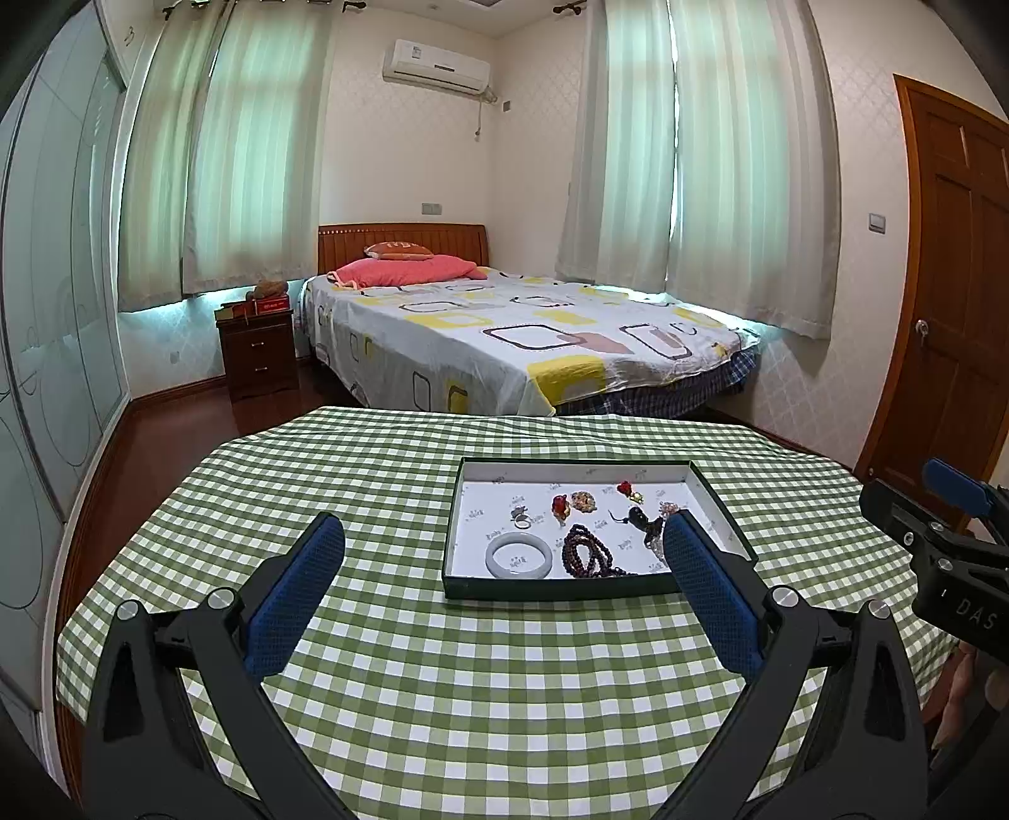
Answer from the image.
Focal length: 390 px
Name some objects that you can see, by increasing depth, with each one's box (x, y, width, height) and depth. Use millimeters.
bed: [55, 407, 899, 413]; 232 mm
silver ring: [485, 532, 68, 48]; 363 mm
dark beaded bracelet: [562, 524, 71, 54]; 375 mm
black cord necklace: [610, 506, 54, 40]; 421 mm
red pendant: [551, 495, 20, 29]; 455 mm
white jewelry tray: [443, 459, 313, 141]; 481 mm
bed: [300, 223, 459, 195]; 914 mm
brown wooden nightstand: [217, 310, 81, 91]; 1845 mm
green curtain: [557, 0, 118, 292]; 1941 mm
red pillow: [328, 255, 159, 33]; 2051 mm
red pillow: [365, 241, 70, 20]; 2187 mm

